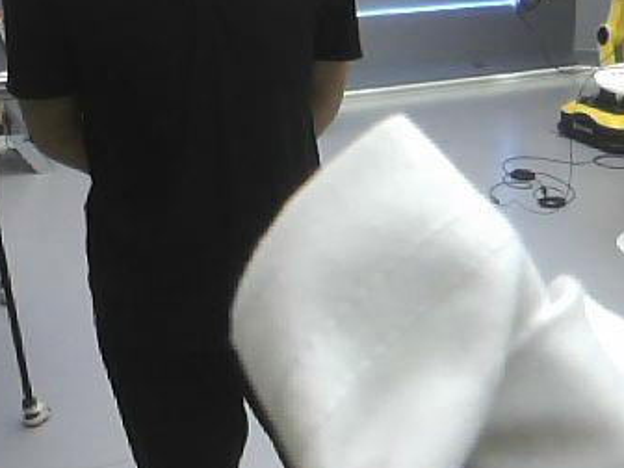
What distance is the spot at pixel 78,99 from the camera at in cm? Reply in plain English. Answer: Looking through the camera, the spot at pixel 78,99 is about 113.2 centimeters away.
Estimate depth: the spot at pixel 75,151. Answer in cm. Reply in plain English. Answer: The depth of the spot at pixel 75,151 is 119.6 centimeters.
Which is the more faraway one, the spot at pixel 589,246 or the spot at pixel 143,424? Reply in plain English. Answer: Of the spot at pixel 589,246 and the spot at pixel 143,424, the more remote from the camera is the spot at pixel 589,246.
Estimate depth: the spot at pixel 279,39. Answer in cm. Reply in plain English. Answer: The camera sees the spot at pixel 279,39 at a depth of 113.1 centimeters.
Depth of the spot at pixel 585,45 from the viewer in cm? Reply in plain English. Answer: From the lens, the spot at pixel 585,45 is about 561.8 centimeters away.
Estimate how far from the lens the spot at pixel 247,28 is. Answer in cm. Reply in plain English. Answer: In this image, the depth of the spot at pixel 247,28 is roughly 110.3 centimeters.
